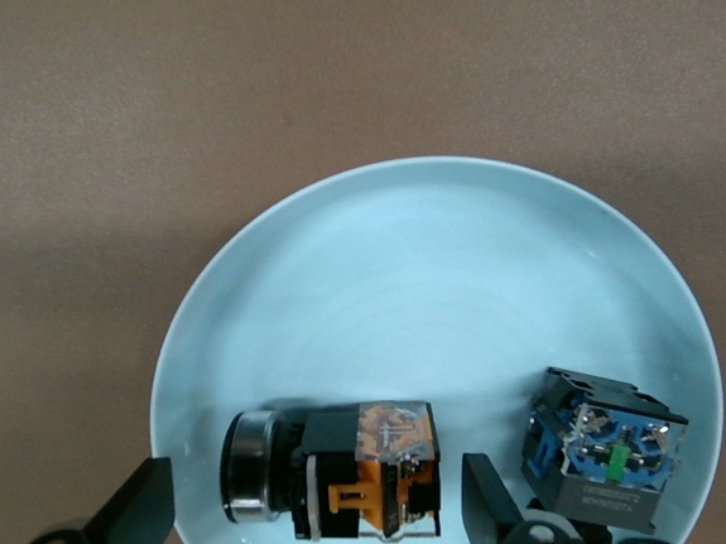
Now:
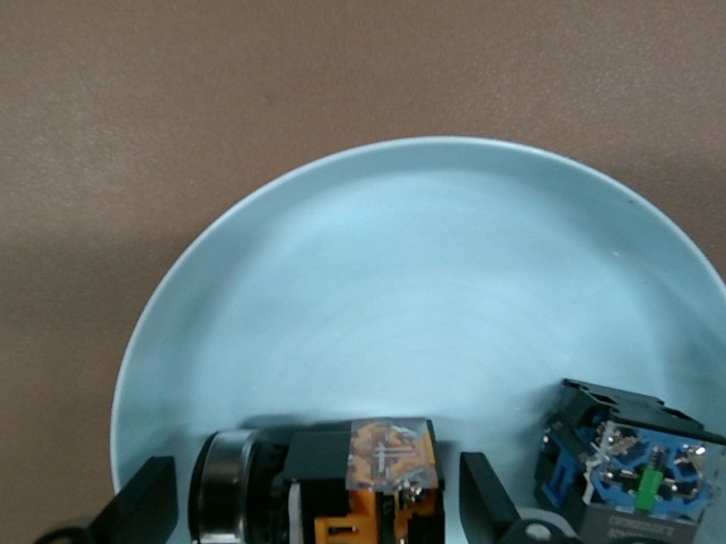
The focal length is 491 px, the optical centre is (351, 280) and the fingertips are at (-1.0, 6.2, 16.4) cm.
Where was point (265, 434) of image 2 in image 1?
[284, 415]
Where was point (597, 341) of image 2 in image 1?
[578, 333]
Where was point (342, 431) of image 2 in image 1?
[351, 412]
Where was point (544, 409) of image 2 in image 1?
[531, 394]
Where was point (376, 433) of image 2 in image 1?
[381, 414]
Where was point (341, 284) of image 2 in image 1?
[351, 283]
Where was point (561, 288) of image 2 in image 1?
[545, 286]
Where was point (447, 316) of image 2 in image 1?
[444, 311]
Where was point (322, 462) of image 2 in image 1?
[334, 438]
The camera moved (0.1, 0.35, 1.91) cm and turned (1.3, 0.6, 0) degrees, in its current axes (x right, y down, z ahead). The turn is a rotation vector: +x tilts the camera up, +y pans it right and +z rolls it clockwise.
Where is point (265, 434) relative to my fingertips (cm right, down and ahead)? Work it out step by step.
Match in image 1: (284, 415)
Lens distortion: small
Without the rotation = (284, 415) rotated by (-1.3, -0.6, 0) degrees = (278, 427)
Shift in x = 278 − 265 = 13 px
Pixels from centre = 278 − 351 = -73 px
Depth = (focal length × move right − pixels from centre × move ahead) / shift = (491 × 0.1 − (-73) × 1.91) / 13 = (49.1 − (-139.43)) / 13 = 188.53 / 13 = 14.5 cm
Right of the camera = (x − centre x) × depth / focal length = (265 − 351) × 14.5 / 491 = -2.5 cm
Down from the camera = (y − centre y) × depth / focal length = (434 − 280) × 14.5 / 491 = 4.5 cm
From the fingertips = (right, down, depth) − fingertips = (-2.5, 4.5, 14.5) − (-1.0, 6.2, 16.4) = (-1.5, -1.7, -1.9) cm
Would the fingertips close on that exact spot? no
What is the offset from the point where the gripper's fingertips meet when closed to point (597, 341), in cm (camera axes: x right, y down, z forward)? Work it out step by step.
Match in image 1: (578, 333)
Lens distortion: small
Without the rotation = (578, 333) rotated by (-1.3, -0.6, 0) degrees = (572, 344)
Shift in x = 572 − 597 = -25 px
Pixels from centre = 572 − 351 = 221 px
Depth = (focal length × move right − pixels from centre × move ahead) / shift = (491 × 0.1 − 221 × 1.91) / (-25) = (49.1 − 422.11) / (-25) = -373.01 / (-25) = 14.9 cm
Right of the camera = (x − centre x) × depth / focal length = (597 − 351) × 14.9 / 491 = 7.5 cm
Down from the camera = (y − centre y) × depth / focal length = (341 − 280) × 14.9 / 491 = 1.9 cm
From the fingertips = (right, down, depth) − fingertips = (7.5, 1.9, 14.9) − (-1.0, 6.2, 16.4) = (8.5, -4.3, -1.5) cm
Would the fingertips close on that exact spot? no
